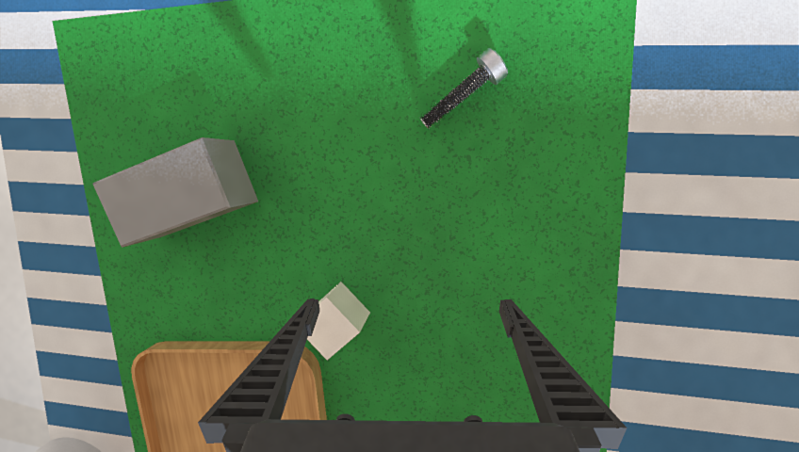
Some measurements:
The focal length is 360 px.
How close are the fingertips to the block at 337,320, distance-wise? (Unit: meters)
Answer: 0.082 meters.
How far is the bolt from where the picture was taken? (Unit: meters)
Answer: 0.205 meters.
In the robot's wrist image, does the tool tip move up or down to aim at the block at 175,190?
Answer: Up.
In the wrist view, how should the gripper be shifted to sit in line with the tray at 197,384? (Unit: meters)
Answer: 0.165 meters to the left; 0.136 meters down.
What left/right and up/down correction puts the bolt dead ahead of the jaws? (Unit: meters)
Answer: 0.043 meters to the right; 0.088 meters up.
